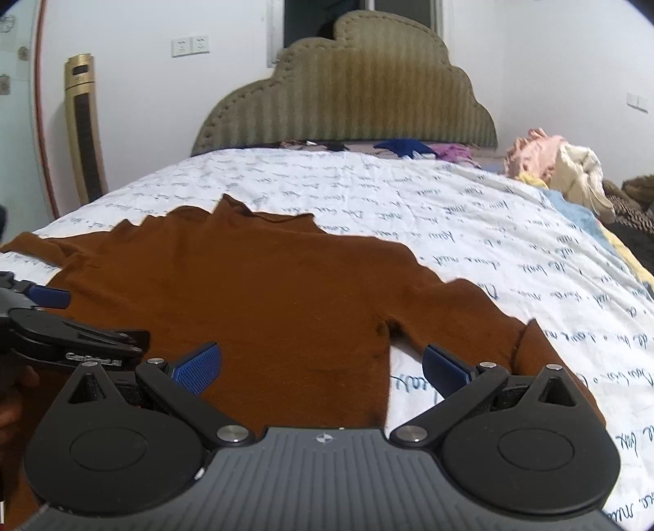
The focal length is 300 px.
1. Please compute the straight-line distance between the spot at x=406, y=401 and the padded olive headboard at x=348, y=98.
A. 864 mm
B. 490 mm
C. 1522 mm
C
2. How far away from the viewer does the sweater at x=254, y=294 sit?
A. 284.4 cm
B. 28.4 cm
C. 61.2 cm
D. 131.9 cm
B
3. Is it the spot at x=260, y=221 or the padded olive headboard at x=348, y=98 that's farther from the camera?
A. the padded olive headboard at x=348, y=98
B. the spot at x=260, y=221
A
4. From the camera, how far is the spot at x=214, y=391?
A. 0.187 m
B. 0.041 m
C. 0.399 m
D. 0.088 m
A
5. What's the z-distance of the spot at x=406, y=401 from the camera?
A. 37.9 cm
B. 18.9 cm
B
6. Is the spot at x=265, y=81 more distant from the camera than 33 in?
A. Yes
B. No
A
